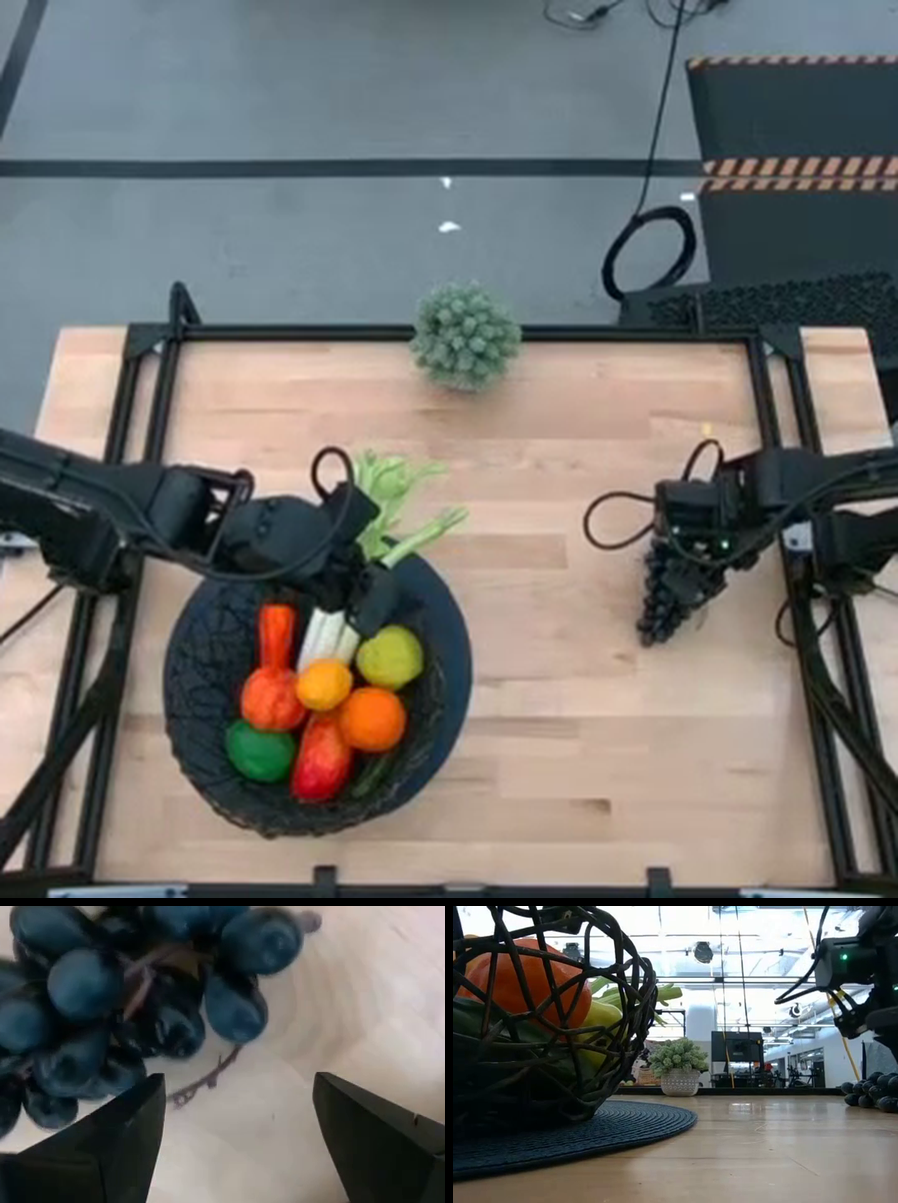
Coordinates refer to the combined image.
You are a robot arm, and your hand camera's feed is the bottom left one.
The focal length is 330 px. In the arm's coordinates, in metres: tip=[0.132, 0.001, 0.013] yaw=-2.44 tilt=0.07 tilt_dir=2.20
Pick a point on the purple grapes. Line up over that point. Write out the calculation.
Purple grapes: pixel (104, 996)
Spot straight below the gripper: (233, 1046)
Gap right in the image ~ -0.040 m
Gap up in the image ~ 0.031 m
Image right, in the arm's axes = (cos(yaw), sin(yaw)) = (cos(-2.44), sin(-2.44)) = (-0.764, -0.645)
Image up, in the arm's axes = (-sin(yaw), cos(yaw)) = (0.645, -0.764)
Move = gap right * image right + gap up * image up = -0.040 * (-0.764, -0.645) + 0.031 * (0.645, -0.764) = (0.051, 0.002) m
New position = tip + move = (0.132, 0.001) + (0.051, 0.002) = (0.183, 0.003) m
Distance to move = sqrt(0.051**2 + 0.002**2) = 0.051 m
Lined up to begin with (within 0.02 m)? 0.051 >= 0.02, so no
